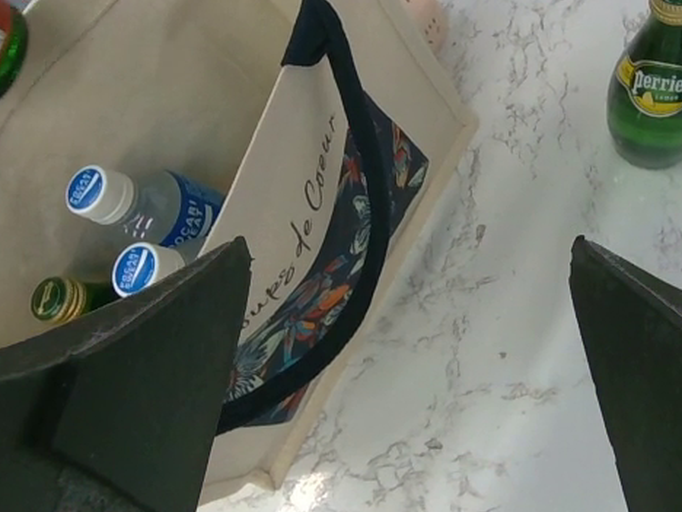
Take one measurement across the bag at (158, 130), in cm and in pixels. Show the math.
Physical span ≈ 28.6 cm
Endpoints: (26, 58), (400, 264)
Span in the image = sqrt((400 - 26)^2 + (264 - 58)^2) = 427 px
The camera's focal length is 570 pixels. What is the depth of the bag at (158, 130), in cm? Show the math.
Depth = focal length * physical span / span in the image = 570 * 28.6 / 427 = 38.2 cm
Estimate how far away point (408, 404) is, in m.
0.430
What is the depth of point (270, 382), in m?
0.301
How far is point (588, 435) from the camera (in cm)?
38.7
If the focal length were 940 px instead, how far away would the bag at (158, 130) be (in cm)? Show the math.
Depth = focal length * physical span / span in the image = 940 * 28.6 / 427 = 63.0 cm
